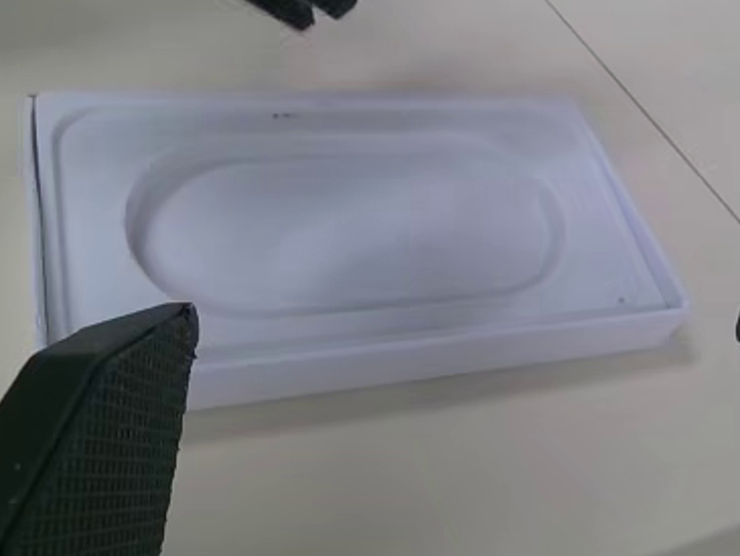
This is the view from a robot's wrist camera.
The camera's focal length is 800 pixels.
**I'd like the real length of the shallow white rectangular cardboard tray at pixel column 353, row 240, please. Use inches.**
~7.1 inches.

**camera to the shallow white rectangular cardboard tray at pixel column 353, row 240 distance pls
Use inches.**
~9.1 inches.

